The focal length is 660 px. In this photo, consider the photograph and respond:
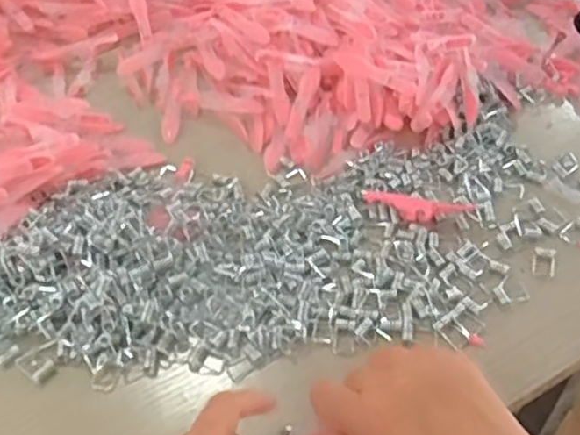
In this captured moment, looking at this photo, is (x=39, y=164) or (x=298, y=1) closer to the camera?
(x=39, y=164)

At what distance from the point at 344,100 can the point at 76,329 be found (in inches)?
10.45

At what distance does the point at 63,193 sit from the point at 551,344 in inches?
14.03

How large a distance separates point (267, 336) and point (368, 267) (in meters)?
0.084

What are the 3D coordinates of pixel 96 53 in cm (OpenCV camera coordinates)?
(-17.2, -14.7, 60.7)

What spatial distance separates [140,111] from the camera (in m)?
0.571

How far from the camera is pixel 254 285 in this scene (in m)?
0.433

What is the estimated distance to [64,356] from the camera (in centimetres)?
41.5

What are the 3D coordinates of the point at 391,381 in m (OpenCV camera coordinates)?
(0.051, 0.082, 0.325)

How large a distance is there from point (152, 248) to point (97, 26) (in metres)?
0.278

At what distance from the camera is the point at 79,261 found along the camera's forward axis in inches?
17.42

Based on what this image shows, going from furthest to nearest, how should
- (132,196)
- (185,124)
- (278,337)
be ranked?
(185,124), (132,196), (278,337)

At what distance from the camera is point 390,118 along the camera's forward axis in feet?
1.681

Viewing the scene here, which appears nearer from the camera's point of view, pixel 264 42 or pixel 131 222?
pixel 131 222

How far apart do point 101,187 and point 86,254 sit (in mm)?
73

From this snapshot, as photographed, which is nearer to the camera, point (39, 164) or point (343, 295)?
point (343, 295)

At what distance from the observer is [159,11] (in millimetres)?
636

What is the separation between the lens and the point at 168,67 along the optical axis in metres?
0.588

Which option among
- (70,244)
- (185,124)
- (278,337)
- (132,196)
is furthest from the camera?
(185,124)

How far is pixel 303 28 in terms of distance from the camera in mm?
567

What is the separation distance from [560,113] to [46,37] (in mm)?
466

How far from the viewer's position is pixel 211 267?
44.3cm

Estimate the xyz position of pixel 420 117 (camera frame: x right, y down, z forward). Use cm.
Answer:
(10.0, -7.6, 49.4)
